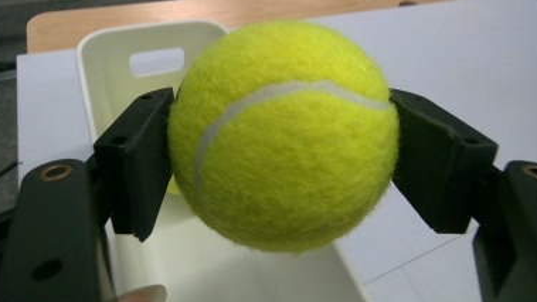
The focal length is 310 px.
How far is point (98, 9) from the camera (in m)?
0.394
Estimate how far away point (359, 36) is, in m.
0.406
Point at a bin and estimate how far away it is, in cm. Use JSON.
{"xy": [109, 57], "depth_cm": 22.4}
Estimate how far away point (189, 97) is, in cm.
8.8
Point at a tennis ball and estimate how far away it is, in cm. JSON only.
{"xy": [284, 136], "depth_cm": 7.4}
